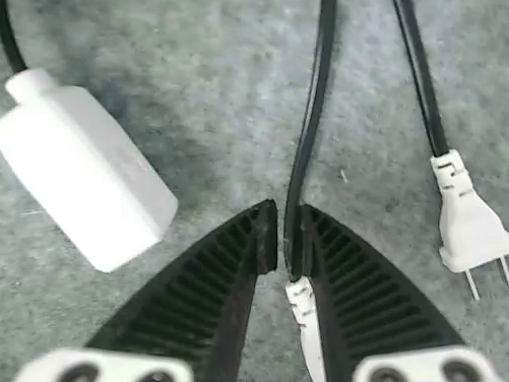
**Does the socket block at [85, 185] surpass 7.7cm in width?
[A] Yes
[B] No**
B

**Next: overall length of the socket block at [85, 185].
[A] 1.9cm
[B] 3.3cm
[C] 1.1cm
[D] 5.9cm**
D

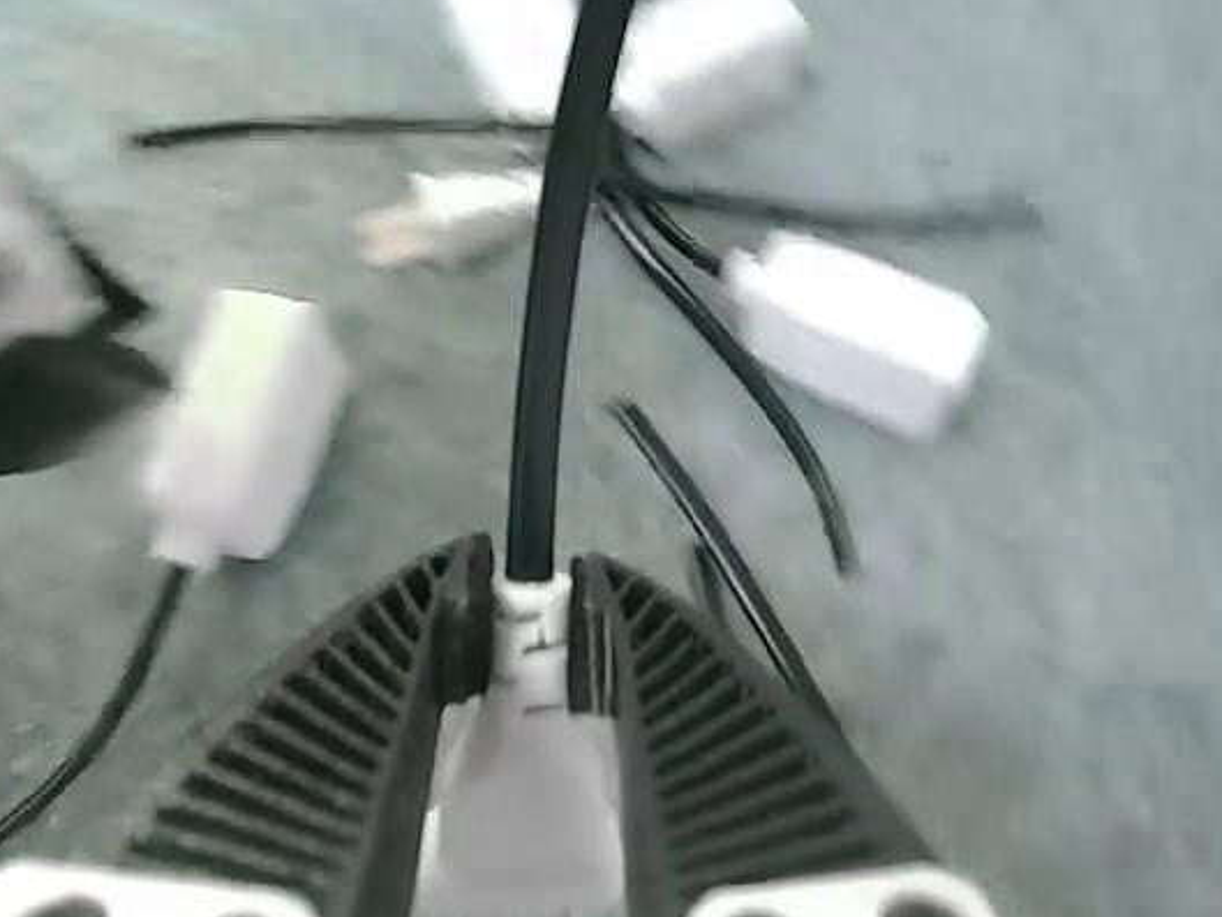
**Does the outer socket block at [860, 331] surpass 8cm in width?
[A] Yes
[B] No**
B

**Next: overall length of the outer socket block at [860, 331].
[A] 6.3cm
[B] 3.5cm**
A

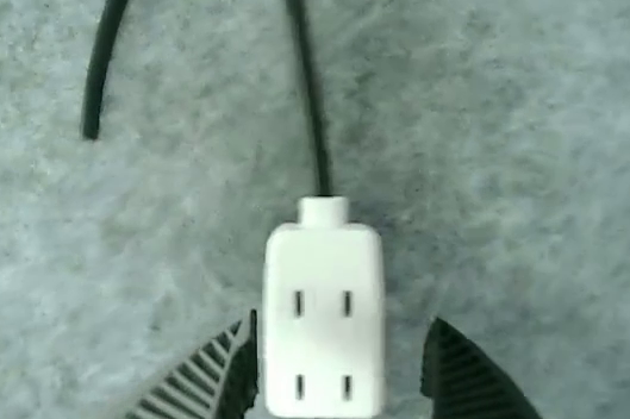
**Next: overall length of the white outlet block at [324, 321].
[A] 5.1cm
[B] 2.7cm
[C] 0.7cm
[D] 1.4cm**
A

